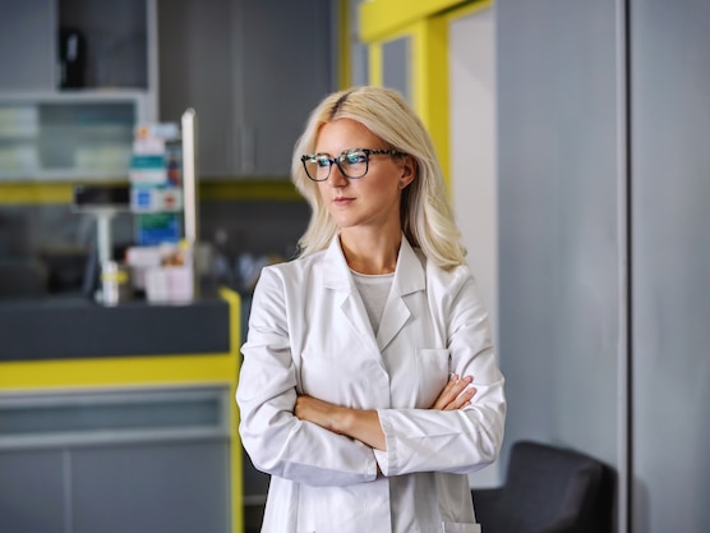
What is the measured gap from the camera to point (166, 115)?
6.58 meters

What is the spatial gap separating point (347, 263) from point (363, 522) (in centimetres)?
47

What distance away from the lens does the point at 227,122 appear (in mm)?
6664

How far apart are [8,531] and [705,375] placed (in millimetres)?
2612

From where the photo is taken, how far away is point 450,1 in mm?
4416

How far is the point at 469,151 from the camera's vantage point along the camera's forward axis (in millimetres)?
4967

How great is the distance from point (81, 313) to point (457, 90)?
5.85 feet

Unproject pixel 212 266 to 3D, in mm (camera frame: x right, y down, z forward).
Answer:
(-827, 0, 6945)

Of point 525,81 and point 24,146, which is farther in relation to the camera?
point 24,146

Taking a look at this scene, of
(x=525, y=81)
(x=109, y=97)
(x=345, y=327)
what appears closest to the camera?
(x=345, y=327)

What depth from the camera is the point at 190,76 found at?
660 centimetres

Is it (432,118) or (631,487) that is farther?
(432,118)

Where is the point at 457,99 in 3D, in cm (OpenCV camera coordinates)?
(42, -69, 494)

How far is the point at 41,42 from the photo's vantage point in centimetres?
639

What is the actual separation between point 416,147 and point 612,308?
128cm

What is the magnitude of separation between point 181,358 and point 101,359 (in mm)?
291

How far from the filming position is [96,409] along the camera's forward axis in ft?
14.3

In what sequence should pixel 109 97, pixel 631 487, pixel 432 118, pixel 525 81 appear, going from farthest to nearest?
1. pixel 109 97
2. pixel 432 118
3. pixel 525 81
4. pixel 631 487

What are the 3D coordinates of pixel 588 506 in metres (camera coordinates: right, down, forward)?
(0.63, 0.65, 3.24)

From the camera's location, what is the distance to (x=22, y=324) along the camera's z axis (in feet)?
14.1

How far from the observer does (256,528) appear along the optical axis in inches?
194

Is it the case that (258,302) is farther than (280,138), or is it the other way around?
(280,138)

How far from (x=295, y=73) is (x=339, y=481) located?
4.94 metres
